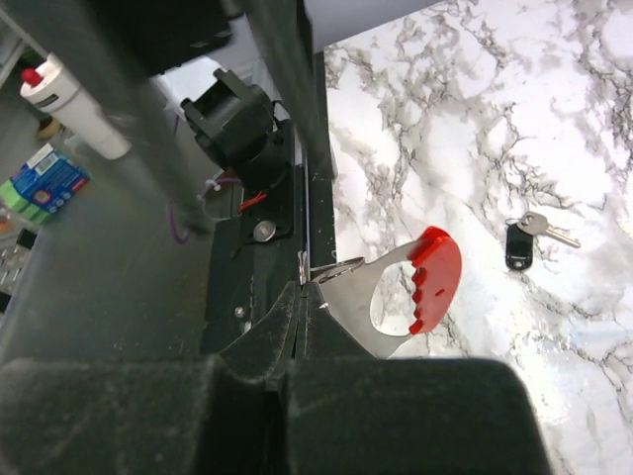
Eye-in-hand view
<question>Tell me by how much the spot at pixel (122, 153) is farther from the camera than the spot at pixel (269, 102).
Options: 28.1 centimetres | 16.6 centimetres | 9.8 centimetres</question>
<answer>28.1 centimetres</answer>
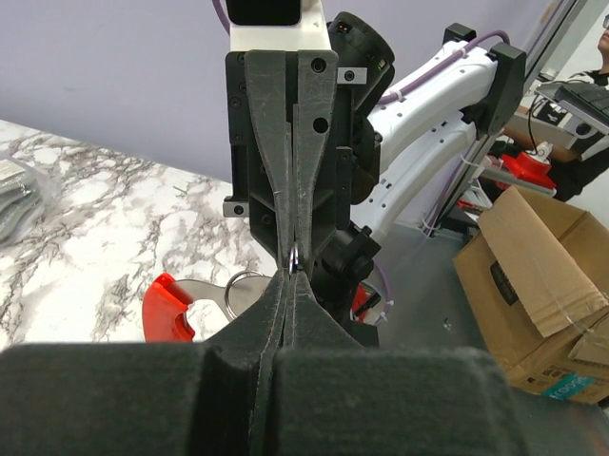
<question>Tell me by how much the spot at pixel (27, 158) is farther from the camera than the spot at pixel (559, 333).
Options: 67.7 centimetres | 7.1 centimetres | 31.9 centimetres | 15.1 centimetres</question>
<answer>15.1 centimetres</answer>
